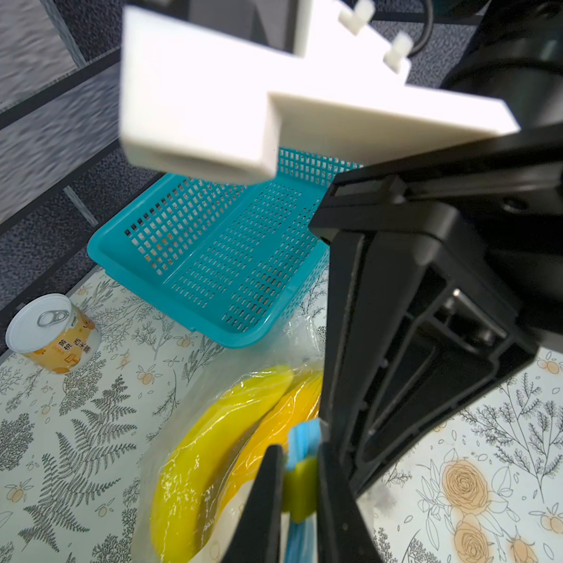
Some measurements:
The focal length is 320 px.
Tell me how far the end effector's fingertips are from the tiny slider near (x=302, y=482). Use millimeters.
The distance separating the tiny slider near (x=302, y=482) from the fingertips is 10 mm.
